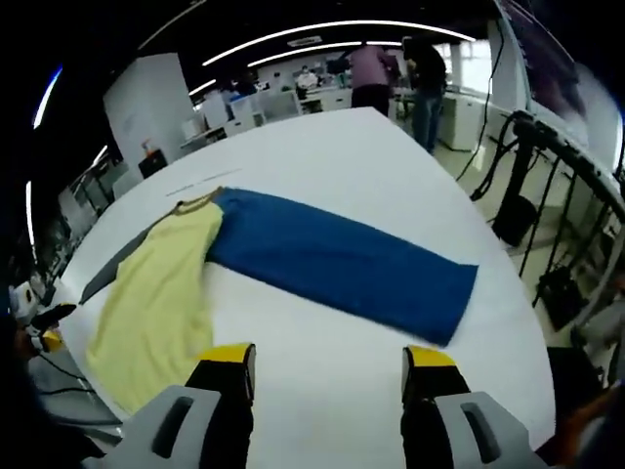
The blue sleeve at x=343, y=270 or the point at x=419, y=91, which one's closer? blue sleeve at x=343, y=270
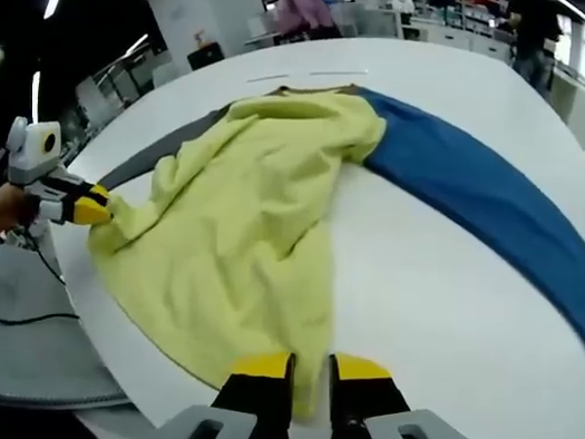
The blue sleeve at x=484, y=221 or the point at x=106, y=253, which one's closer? blue sleeve at x=484, y=221
